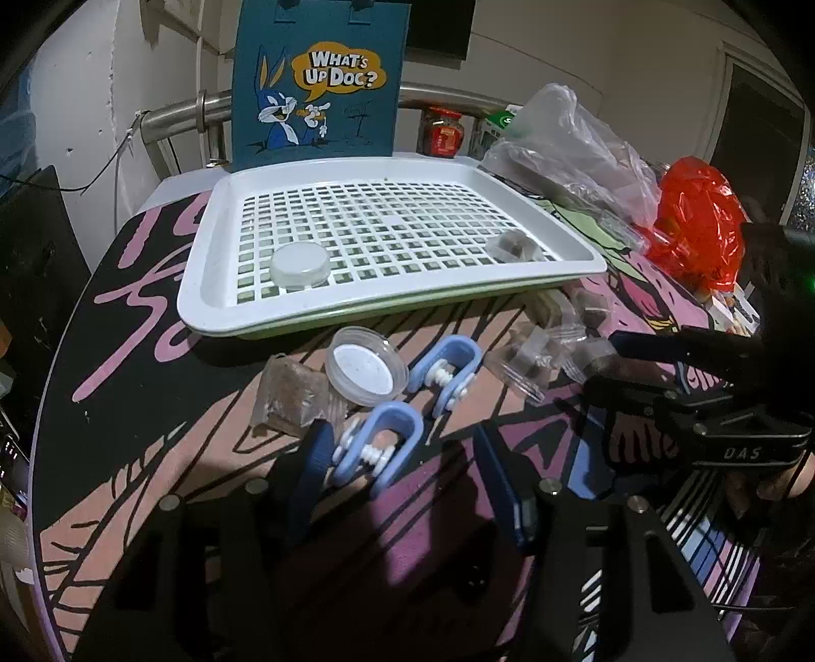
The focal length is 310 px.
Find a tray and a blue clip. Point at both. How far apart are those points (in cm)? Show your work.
Tray: pixel (403, 228), depth ≈ 25.2 cm
Blue clip: pixel (459, 352), depth ≈ 15.9 cm
Difference in the image plane ≈ 10.6 cm
Depth difference = 25.2 - 15.9 = 9.3 cm
Distance = √(difference in the image plane² + depth difference²) = √(10.6² + 9.3²) = 14.1 cm
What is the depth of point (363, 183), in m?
0.32
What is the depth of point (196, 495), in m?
0.10
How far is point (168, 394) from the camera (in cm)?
13.1
